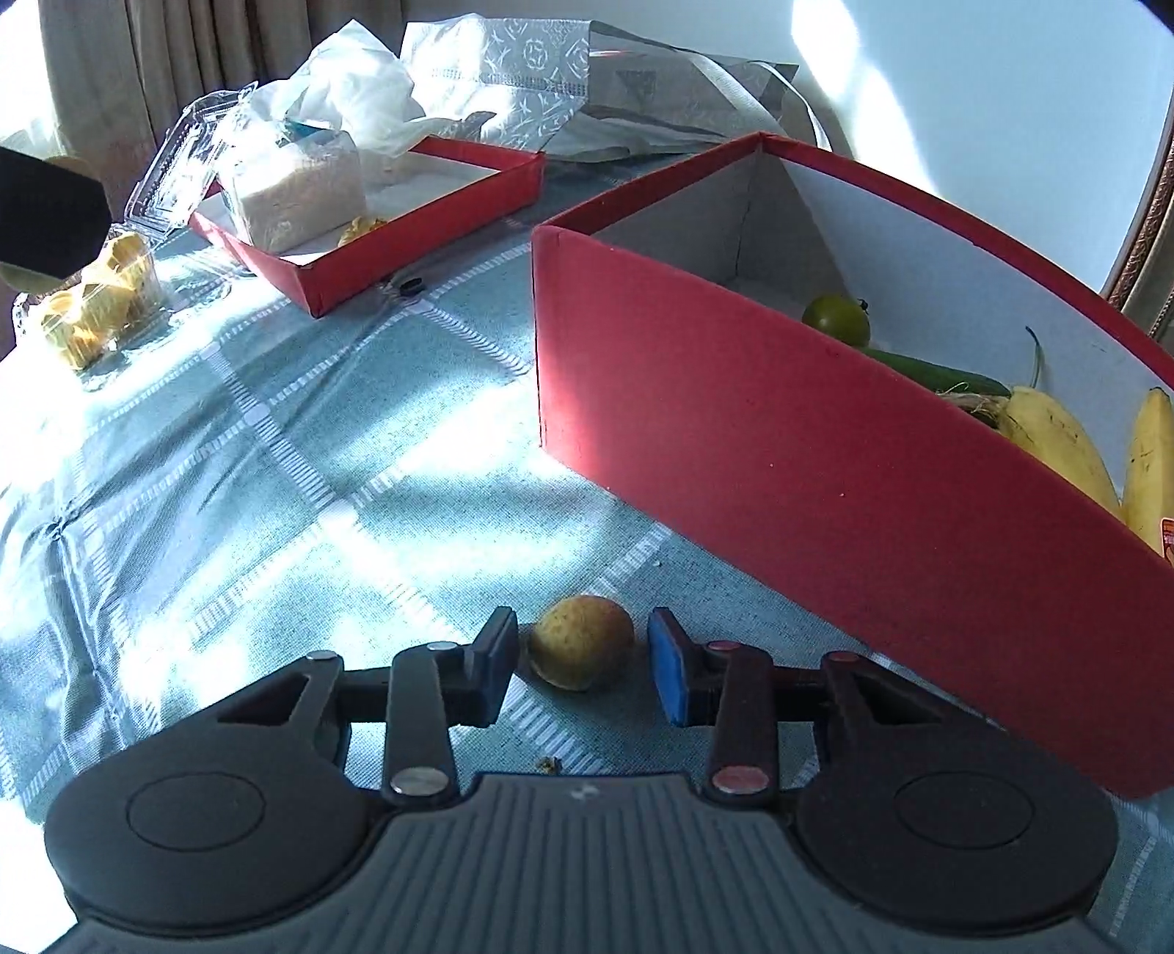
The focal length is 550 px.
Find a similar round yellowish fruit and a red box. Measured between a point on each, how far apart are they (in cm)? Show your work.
Similar round yellowish fruit: at (580, 641), depth ~ 13.2 cm
Red box: at (813, 468), depth ~ 13.4 cm
Difference across the image ~ 7.4 cm
Depth difference = 13.4 - 13.2 = 0.2 cm
Total distance = sqrt(difference across the image**2 + depth difference**2) = sqrt(7.4**2 + 0.2**2) = 7.4 cm
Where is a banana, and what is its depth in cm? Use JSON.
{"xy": [1033, 419], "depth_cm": 16.2}
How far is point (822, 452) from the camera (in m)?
0.13
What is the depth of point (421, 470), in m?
0.21
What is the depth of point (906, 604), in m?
0.14
